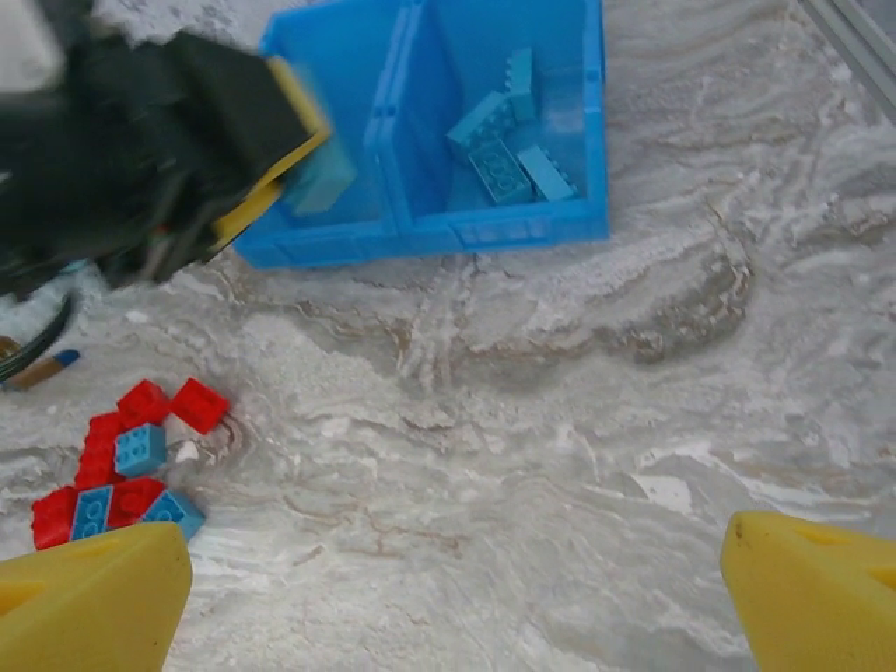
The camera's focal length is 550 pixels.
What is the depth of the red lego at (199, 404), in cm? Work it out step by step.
Actual size ≈ 3.1 cm
Edges: (187, 423), (210, 389)
Size in pixels = √((210 - 187)² + (423 - 389)²) = 41 px
Depth = focal length · actual size / size in pixels = 550 · 3.1 / 41 = 41.6 cm
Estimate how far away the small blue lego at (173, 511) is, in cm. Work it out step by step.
Actual size ≈ 4.0 cm
Edges: (153, 503), (200, 524)
Size in pixels = √((200 - 153)² + (524 - 503)²) = 51 px
Depth = focal length · actual size / size in pixels = 550 · 4.0 / 51 = 43.1 cm
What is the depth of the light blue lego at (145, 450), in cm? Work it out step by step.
Actual size ≈ 3.9 cm
Edges: (116, 450), (165, 450)
Size in pixels = 165 - 116 = 49 px
Depth = focal length · actual size / size in pixels = 550 · 3.9 / 49 = 43.8 cm
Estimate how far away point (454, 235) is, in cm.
40.8
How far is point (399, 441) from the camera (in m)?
0.393
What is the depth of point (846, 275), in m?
0.355
